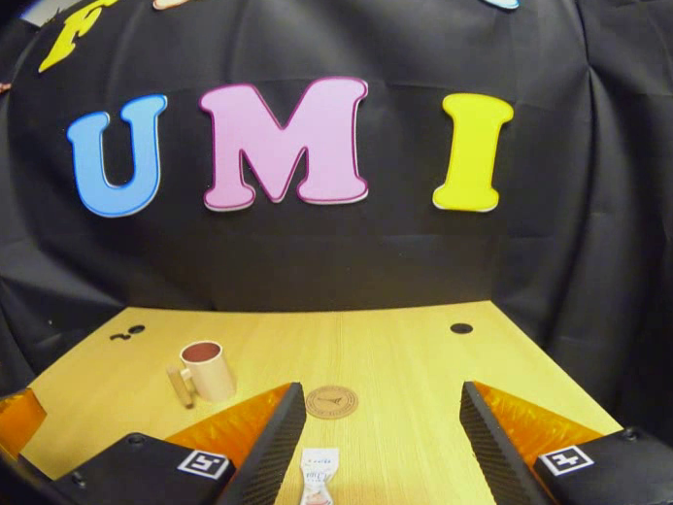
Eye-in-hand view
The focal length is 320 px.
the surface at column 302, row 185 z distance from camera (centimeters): 65.2
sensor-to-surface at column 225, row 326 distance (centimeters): 74.0
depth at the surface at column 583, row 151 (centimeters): 61.8
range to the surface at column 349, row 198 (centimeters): 66.8
